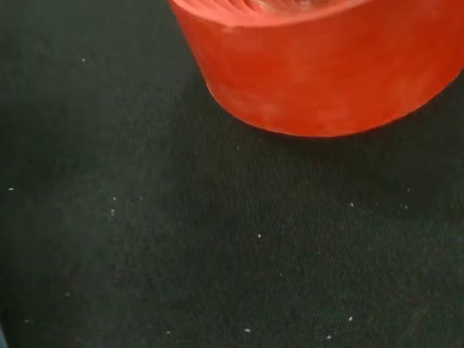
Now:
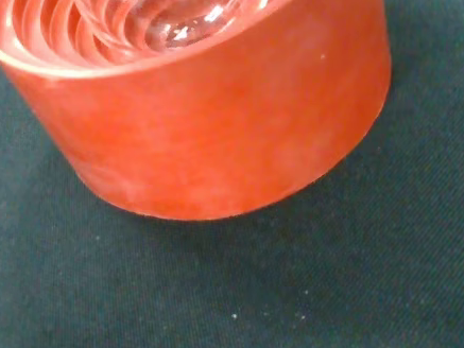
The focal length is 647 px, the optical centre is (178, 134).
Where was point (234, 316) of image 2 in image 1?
[351, 205]
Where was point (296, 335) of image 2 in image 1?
[400, 219]
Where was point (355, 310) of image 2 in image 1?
[445, 203]
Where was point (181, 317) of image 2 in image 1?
[309, 205]
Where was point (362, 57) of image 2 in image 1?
[462, 15]
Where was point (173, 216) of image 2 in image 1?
[299, 133]
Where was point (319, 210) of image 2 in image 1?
[417, 132]
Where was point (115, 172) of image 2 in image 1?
[259, 97]
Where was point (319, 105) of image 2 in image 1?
[426, 51]
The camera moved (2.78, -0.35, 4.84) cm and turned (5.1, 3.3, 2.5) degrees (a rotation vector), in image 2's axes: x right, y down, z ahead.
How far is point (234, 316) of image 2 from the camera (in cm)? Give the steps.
Match in image 1: (351, 205)
Lens distortion: small
Corrected for the turn = (351, 205) rotated by (-5.1, -3.3, -2.5) degrees = (318, 256)
Parallax in x = 318 - 234 = 84 px
Pixels from centre = 318 - 178 = 140 px
Depth = (focal length * move right - pixels from centre * move ahead) / parallax = (647 * 2.78 - 140 * 4.84) / 84 = (1798.66 - 677.6) / 84 = 1121.06 / 84 = 13.3 cm
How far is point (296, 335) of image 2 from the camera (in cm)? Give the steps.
Match in image 1: (400, 219)
Lens distortion: small
Corrected for the turn = (400, 219) rotated by (-5.1, -3.3, -2.5) degrees = (367, 267)
Parallax in x = 367 - 296 = 71 px
Pixels from centre = 367 - 178 = 189 px
Depth = (focal length * move right - pixels from centre * move ahead) / parallax = (647 * 2.78 - 189 * 4.84) / 71 = (1798.66 - 914.76) / 71 = 883.9 / 71 = 12.4 cm
